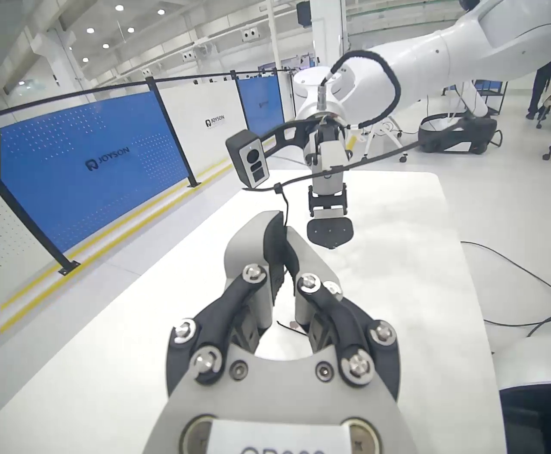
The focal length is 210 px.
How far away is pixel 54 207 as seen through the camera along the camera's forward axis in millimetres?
1439

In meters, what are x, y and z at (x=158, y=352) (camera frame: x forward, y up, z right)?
(0.293, -0.185, -0.179)

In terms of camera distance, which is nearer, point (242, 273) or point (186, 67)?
point (242, 273)

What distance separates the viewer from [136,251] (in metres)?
1.657

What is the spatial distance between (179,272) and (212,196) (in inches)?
77.51

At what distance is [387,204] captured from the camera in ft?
1.623

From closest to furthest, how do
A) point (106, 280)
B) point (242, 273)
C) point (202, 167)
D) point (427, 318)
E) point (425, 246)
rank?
point (242, 273), point (427, 318), point (425, 246), point (106, 280), point (202, 167)

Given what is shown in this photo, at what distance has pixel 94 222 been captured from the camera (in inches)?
67.06

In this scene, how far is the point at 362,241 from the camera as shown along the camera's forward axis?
411 mm

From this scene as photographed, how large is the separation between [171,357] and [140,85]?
2.607 meters

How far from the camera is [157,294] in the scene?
1.249 feet

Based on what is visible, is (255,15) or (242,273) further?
(255,15)

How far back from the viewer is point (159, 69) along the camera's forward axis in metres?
4.076

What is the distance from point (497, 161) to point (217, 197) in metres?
2.812

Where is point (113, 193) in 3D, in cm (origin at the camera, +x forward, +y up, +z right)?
(179.8, 30.7, -150.2)

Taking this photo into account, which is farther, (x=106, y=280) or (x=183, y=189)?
(x=183, y=189)

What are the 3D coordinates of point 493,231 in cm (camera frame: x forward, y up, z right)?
(118.2, -2.8, 131.7)

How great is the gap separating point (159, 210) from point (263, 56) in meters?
4.466

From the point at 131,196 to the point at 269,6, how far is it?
15.271 ft

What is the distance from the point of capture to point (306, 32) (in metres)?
4.159

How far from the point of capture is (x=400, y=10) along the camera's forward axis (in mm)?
3549

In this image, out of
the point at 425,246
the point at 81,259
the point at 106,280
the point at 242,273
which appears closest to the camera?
the point at 242,273

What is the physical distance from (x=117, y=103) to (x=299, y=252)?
2.383 metres
